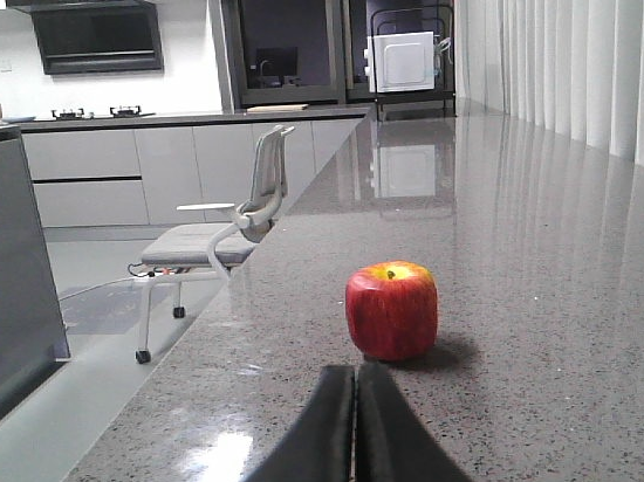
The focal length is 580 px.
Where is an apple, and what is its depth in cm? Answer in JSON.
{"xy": [390, 295], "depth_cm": 39.6}
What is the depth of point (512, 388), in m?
0.377
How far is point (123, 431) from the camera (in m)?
0.355
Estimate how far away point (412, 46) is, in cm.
264.2
